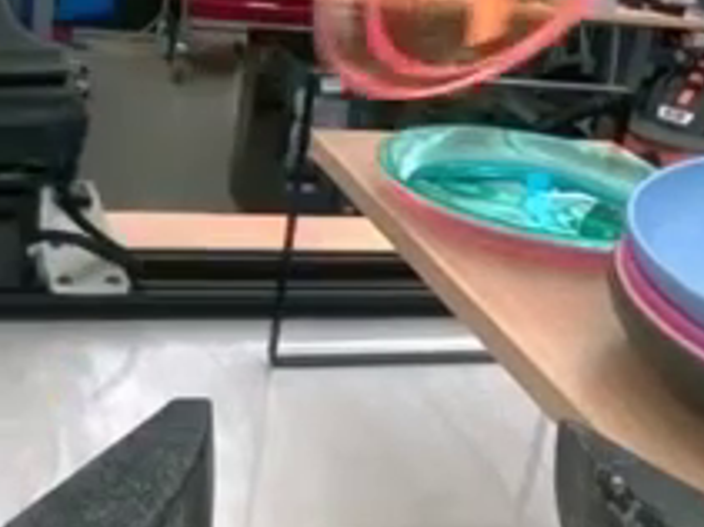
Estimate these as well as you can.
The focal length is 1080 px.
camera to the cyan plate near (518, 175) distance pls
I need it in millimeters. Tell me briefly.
Relative to the camera, the cyan plate near (518, 175) sits at a depth of 560 mm.
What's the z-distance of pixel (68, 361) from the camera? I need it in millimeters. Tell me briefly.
The camera sees pixel (68, 361) at a depth of 592 mm.
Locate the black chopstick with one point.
I'd need a view that shows the black chopstick, and this one doesn't.
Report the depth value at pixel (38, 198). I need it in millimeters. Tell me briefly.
Relative to the camera, pixel (38, 198) sits at a depth of 628 mm.
